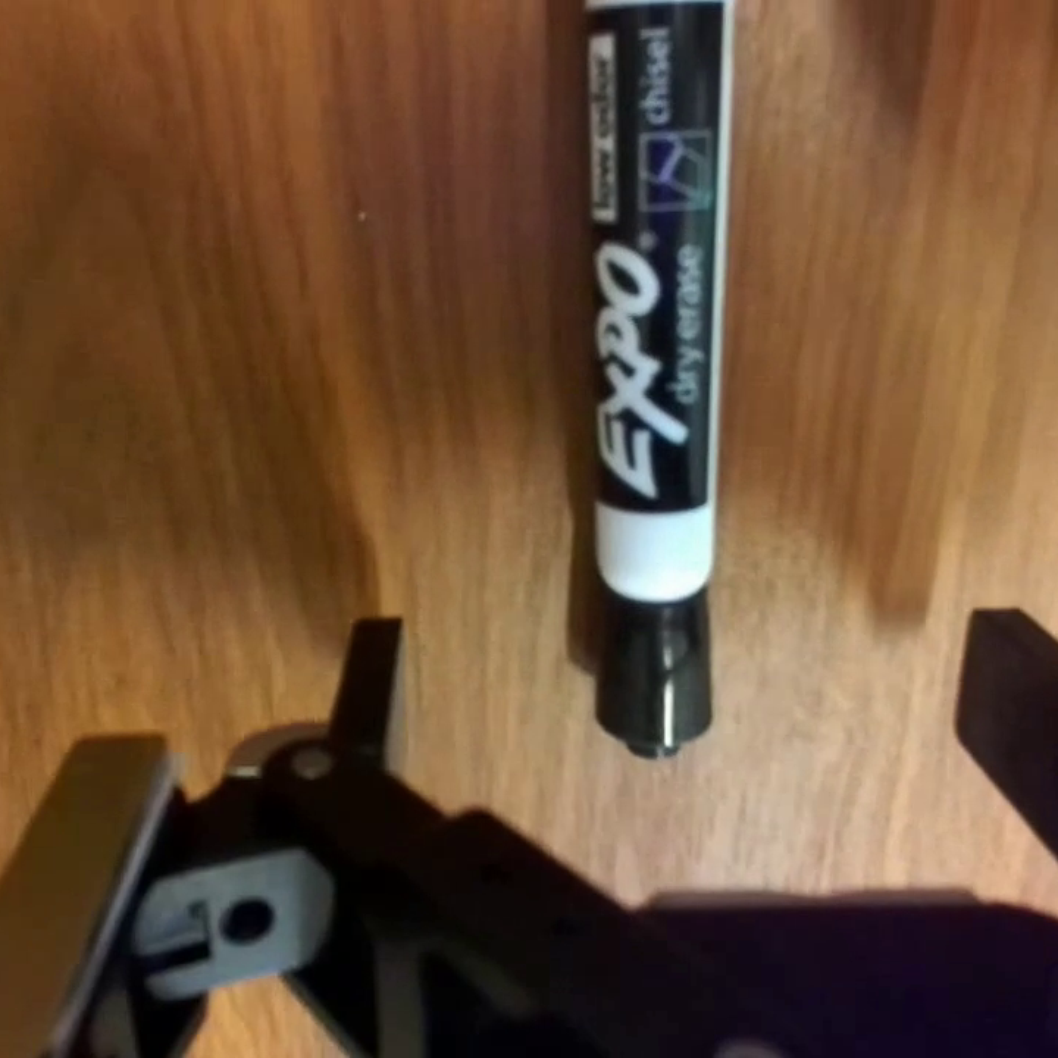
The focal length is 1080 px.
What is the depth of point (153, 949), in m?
0.10
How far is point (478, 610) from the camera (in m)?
0.17
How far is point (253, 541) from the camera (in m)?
0.17
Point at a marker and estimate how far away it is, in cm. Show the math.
Pixel: (659, 338)
Opposite edges: (600, 379), (719, 379)
Size in the image = 719 - 600 = 119 px
Physical size: about 1.6 cm
Depth = focal length * physical size / size in the image = 1080 * 1.6 / 119 = 14.5 cm
